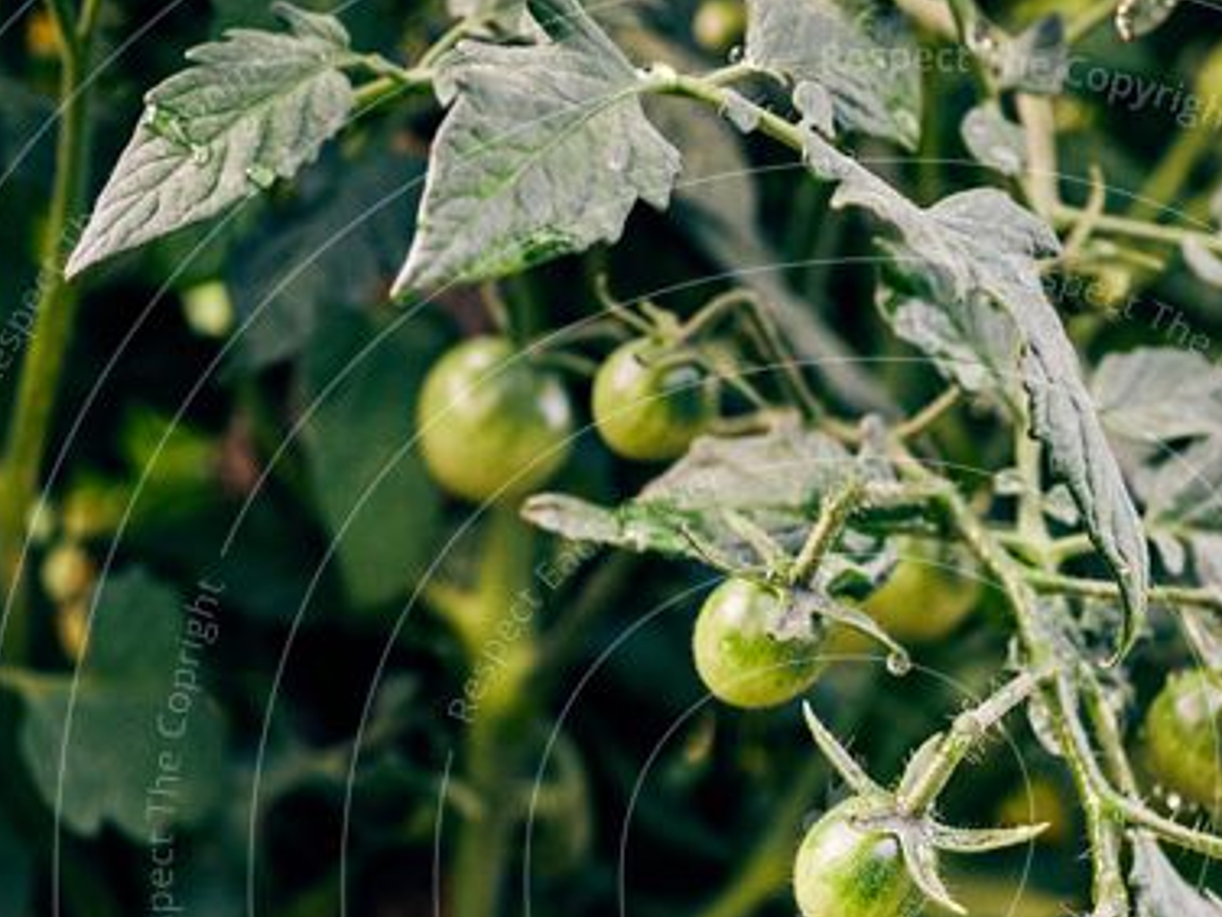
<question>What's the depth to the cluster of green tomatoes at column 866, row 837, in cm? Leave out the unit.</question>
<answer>40.9</answer>
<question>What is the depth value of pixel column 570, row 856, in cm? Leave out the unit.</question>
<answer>60.5</answer>
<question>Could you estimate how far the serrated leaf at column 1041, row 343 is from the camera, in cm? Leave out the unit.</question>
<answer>41.4</answer>
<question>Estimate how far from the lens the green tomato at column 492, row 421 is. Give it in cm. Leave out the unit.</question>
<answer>54.6</answer>
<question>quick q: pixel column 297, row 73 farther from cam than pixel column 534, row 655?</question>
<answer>No</answer>
